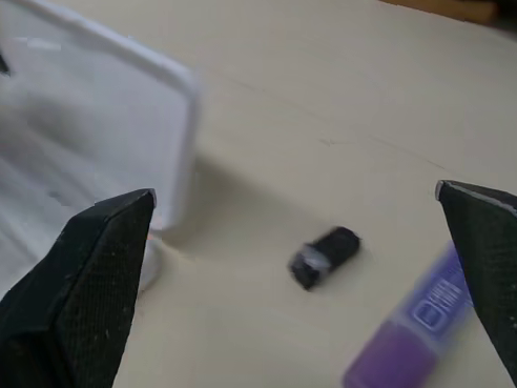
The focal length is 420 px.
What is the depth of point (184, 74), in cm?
18.4
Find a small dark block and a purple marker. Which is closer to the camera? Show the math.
Small dark block: at (325, 258), depth ≈ 21.8 cm
Purple marker: at (412, 334), depth ≈ 18.8 cm
Depths: 18.8 < 21.8
Closer: purple marker
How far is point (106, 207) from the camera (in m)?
0.083
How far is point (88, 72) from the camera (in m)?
0.226
